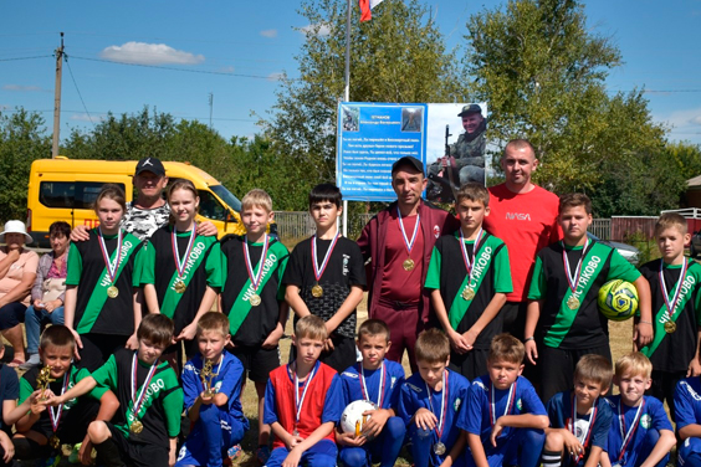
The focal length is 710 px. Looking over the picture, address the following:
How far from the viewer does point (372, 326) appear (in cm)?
464

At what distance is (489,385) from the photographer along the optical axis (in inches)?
176

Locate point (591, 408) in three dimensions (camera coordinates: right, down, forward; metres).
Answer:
(1.50, 1.09, 4.35)

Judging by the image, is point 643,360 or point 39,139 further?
point 39,139

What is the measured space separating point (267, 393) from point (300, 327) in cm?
53

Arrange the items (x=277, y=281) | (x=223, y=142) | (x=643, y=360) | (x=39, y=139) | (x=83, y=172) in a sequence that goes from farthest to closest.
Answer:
(x=223, y=142)
(x=39, y=139)
(x=83, y=172)
(x=277, y=281)
(x=643, y=360)

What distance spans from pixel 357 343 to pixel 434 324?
0.57 metres

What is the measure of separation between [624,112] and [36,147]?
27.8 m

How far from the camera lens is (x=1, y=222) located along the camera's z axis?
35.7 m

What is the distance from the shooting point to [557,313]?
15.5ft

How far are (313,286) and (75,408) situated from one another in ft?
5.83

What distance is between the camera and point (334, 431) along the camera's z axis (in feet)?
15.3

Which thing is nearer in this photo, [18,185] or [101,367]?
[101,367]

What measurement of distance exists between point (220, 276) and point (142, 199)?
2.99ft

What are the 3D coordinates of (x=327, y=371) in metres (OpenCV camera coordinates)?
(-0.15, 0.92, 4.74)

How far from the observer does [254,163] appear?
53.1 metres

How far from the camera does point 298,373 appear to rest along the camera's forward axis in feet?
15.4

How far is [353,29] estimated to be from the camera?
2349 centimetres

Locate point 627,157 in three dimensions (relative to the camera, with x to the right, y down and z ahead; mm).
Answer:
(13886, -3843, 35086)

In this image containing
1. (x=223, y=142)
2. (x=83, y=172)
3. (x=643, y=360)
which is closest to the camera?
(x=643, y=360)

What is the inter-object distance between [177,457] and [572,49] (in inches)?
1227

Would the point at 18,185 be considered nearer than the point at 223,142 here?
Yes

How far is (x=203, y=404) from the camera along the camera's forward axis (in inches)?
183
